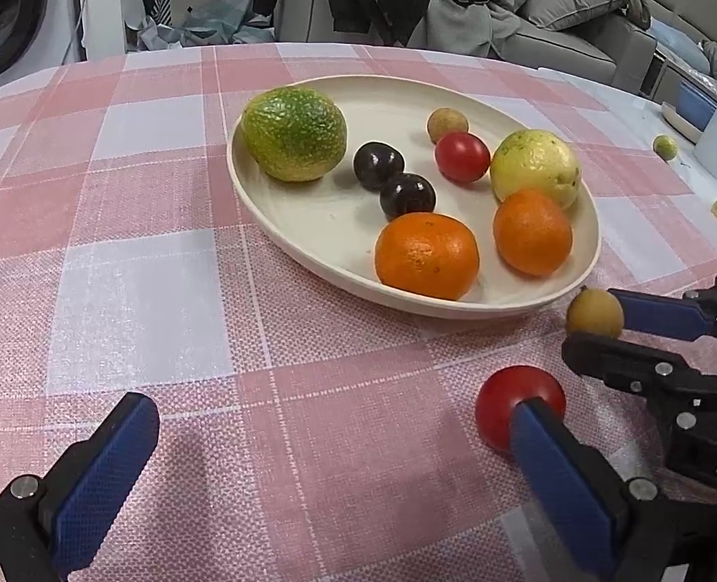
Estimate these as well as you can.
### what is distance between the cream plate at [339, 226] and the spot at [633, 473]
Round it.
I get 17 centimeters.

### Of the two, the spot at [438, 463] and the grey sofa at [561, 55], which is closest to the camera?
Pretty sure it's the spot at [438, 463].

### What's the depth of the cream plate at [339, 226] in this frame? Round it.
Somewhere near 19 centimeters.

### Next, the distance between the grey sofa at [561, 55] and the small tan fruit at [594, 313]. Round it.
Close to 133 centimeters.

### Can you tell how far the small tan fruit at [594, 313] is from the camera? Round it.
The depth is 15 centimeters.

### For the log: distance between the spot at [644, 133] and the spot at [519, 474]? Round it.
It comes to 83 centimeters.

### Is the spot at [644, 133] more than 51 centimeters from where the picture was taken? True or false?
true

